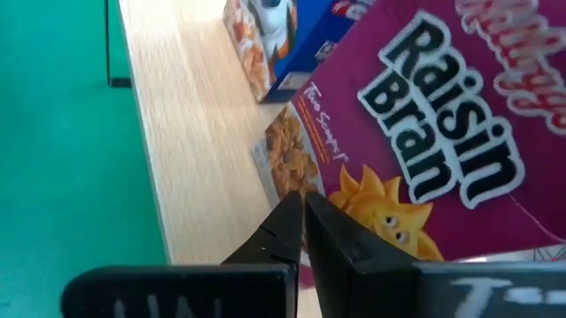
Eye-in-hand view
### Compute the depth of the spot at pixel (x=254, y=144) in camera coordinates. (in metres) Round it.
about 0.15 m

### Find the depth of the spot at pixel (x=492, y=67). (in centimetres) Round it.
about 6 cm

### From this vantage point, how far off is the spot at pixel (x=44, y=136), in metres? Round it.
about 0.24 m

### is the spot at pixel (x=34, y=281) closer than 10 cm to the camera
no

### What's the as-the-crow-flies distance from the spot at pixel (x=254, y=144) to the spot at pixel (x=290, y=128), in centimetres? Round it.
about 4 cm

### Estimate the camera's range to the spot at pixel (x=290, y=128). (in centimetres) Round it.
about 12 cm

